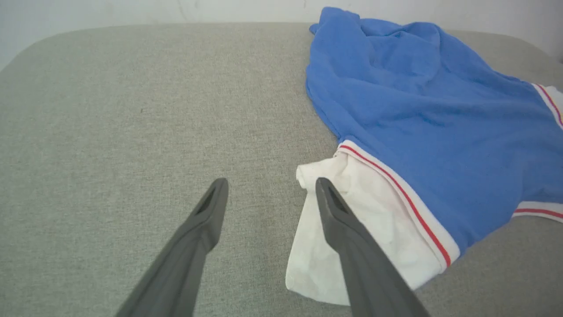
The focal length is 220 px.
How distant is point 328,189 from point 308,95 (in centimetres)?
18.3

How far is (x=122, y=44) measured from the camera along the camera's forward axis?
0.302m

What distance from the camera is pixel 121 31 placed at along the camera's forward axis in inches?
13.04

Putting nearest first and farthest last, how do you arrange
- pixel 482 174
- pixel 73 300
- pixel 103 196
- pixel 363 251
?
1. pixel 363 251
2. pixel 73 300
3. pixel 103 196
4. pixel 482 174

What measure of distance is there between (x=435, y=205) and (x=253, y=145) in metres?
0.168

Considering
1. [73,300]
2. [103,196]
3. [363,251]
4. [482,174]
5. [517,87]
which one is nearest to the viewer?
[363,251]

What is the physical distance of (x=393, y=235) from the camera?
158 millimetres

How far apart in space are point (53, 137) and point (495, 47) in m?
0.706

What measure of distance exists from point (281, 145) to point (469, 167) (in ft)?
0.624

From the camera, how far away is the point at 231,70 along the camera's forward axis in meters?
0.271

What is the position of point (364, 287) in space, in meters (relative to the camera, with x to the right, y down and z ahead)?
(0.024, 0.034, 0.061)

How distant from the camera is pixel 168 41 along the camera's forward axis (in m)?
0.310

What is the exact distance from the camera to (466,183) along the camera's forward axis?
200 mm

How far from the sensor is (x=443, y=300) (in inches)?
6.78

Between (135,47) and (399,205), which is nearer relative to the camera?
(399,205)

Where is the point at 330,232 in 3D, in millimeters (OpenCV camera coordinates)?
(19, 25, 85)

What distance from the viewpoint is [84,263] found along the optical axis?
158 mm

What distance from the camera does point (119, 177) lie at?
0.618 feet

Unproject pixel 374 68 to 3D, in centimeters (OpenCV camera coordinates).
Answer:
(11.0, -12.0, 25.5)

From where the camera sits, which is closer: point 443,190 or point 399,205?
point 399,205

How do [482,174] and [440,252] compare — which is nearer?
[440,252]

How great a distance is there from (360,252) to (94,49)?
0.419m

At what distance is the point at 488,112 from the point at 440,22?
473mm
